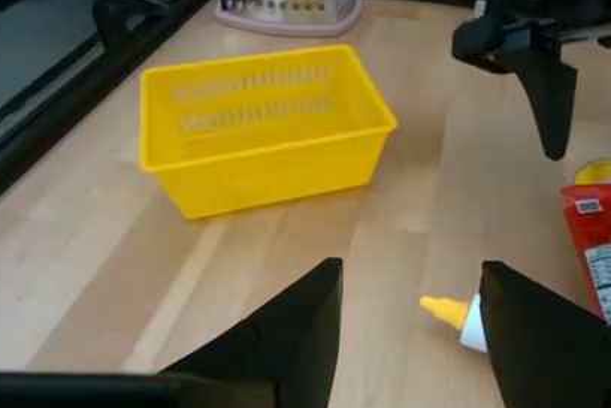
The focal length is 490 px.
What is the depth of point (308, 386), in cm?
7.2
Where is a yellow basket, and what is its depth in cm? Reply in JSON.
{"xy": [262, 124], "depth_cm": 38.0}
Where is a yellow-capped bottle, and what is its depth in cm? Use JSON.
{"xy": [457, 317], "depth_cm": 24.4}
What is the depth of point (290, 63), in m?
0.36
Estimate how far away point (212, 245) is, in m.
0.30
